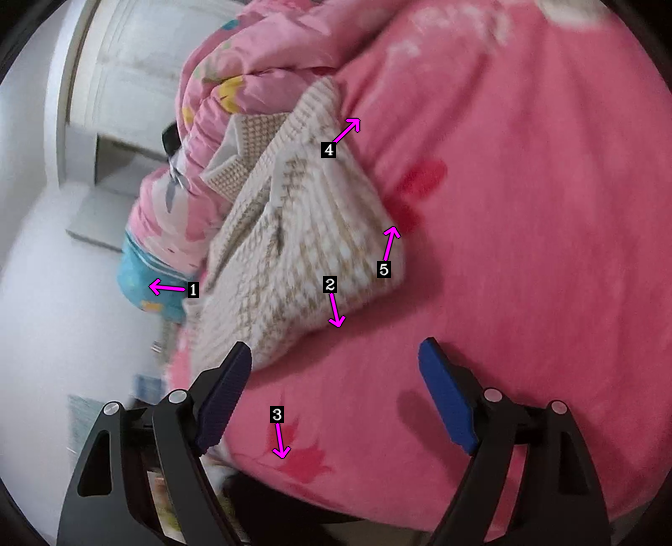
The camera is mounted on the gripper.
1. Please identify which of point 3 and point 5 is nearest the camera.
point 5
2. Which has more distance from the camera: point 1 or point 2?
point 1
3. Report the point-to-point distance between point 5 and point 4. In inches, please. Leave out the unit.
5.0
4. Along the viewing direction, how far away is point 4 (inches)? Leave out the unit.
7.3
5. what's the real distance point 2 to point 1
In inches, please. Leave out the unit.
34.9
